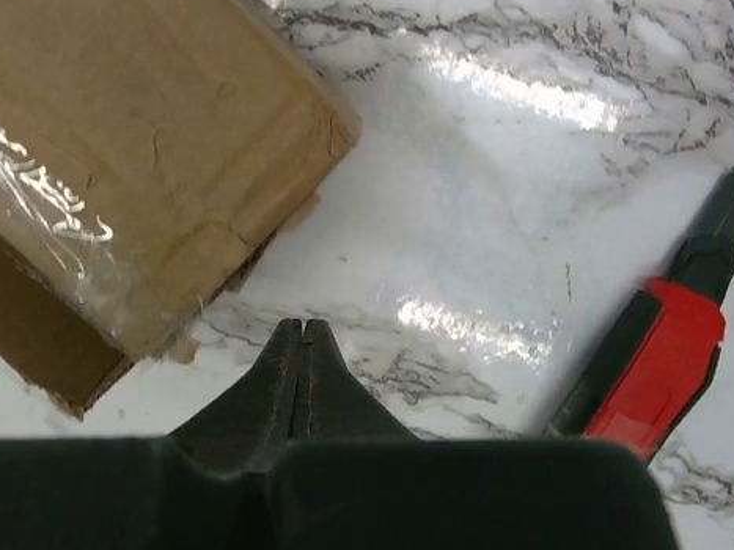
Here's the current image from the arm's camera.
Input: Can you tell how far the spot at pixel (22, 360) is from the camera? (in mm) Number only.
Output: 146
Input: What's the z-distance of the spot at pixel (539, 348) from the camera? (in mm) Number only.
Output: 218
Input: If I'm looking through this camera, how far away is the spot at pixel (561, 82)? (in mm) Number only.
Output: 191
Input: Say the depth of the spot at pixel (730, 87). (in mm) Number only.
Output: 191
